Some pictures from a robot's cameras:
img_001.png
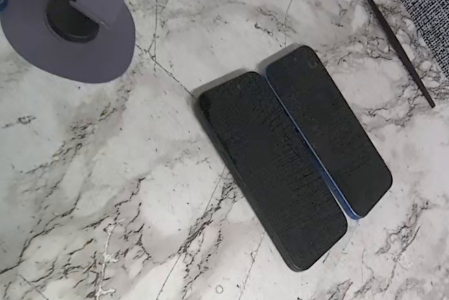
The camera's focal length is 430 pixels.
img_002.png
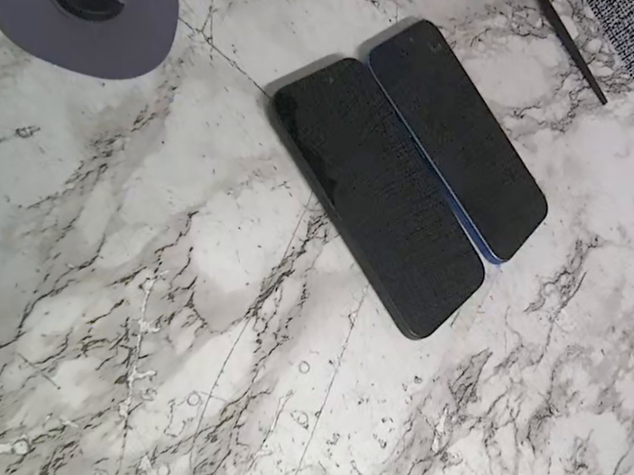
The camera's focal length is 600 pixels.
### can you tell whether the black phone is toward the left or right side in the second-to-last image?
Right.

